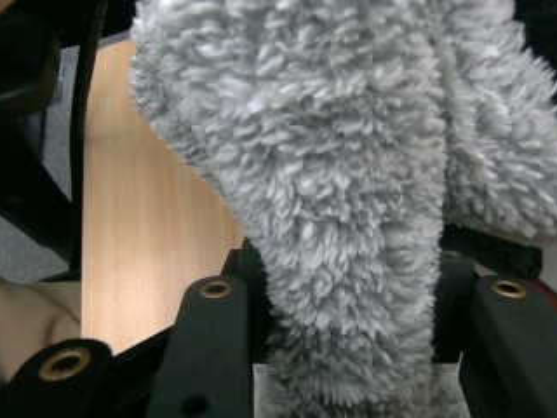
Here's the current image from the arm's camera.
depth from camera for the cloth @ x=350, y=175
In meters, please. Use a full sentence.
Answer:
Measured from the camera, the cloth @ x=350, y=175 is 0.065 m away.
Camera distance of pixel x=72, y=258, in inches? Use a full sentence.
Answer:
The depth of pixel x=72, y=258 is 17.4 in.
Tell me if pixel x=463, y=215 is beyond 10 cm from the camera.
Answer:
no
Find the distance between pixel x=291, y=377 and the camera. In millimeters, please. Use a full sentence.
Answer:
The z-distance from the camera to pixel x=291, y=377 is 77 mm.
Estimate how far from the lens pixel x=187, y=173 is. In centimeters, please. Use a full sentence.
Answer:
From where the picture was taken, pixel x=187, y=173 is about 31.8 cm away.
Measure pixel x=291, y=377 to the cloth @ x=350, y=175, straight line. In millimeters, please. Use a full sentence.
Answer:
Pixel x=291, y=377 and the cloth @ x=350, y=175 sit about 43 mm from each other.
